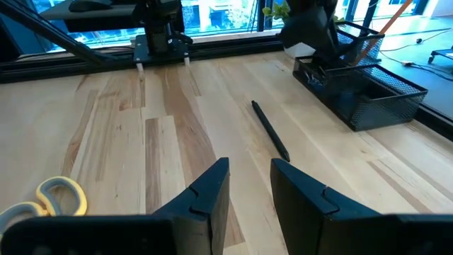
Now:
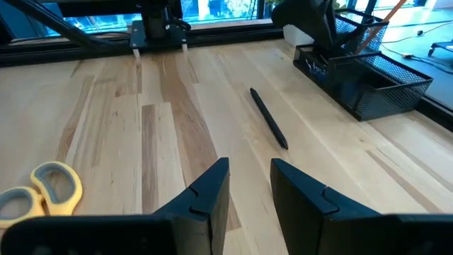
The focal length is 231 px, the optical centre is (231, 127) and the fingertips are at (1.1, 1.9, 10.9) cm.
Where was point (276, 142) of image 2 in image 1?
[278, 155]
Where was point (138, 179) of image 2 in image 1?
[142, 193]
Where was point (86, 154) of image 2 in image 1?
[91, 168]
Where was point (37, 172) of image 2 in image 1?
[42, 187]
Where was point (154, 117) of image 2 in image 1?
[157, 131]
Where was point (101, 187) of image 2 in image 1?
[105, 201]
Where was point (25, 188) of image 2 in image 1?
[31, 204]
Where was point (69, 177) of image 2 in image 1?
[73, 192]
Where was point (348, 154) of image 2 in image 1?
[349, 164]
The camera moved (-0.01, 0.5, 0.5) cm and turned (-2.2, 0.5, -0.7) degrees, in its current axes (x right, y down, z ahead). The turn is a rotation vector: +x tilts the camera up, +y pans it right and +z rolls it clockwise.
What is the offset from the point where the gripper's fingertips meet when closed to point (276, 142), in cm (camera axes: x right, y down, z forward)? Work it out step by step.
In image 1: (278, 155)
Lens distortion: small
Corrected for the turn = (278, 155) rotated by (2.2, -0.5, 0.7) degrees = (275, 147)
Disparity in y = 147 − 142 = 5 px, too small to triangulate
Depth ≈ 29.6 cm
Right of the camera = (x − centre x) × depth ÷ focal length = (276 − 231) × 29.6 ÷ 231 = 5.8 cm
Down from the camera = (y − centre y) × depth ÷ focal length = (142 − 127) × 29.6 ÷ 231 = 1.9 cm
Offset = (right, down, depth) − fingertips = (5.8, 1.9, 29.6) − (1.1, 1.9, 10.9) = (4.7, 0.0, 18.7) cm
Would the fingertips close on that exact spot? no
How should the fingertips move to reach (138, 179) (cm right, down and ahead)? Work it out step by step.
In image 1: (142, 193)
Lens distortion: small
Corrected for the turn = (142, 193) rotated by (2.2, -0.5, 0.7) degrees = (140, 183)
Disparity in y = 183 − 179 = 4 px, too small to triangulate
Depth ≈ 25.0 cm
Right of the camera = (x − centre x) × depth ÷ focal length = (138 − 231) × 25.0 ÷ 231 = -10.1 cm
Down from the camera = (y − centre y) × depth ÷ focal length = (179 − 127) × 25.0 ÷ 231 = 5.6 cm
Offset = (right, down, depth) − fingertips = (-10.1, 5.6, 25.0) − (1.1, 1.9, 10.9) = (-11.2, 3.7, 14.1) cm
Would the fingertips close on that exact spot? no
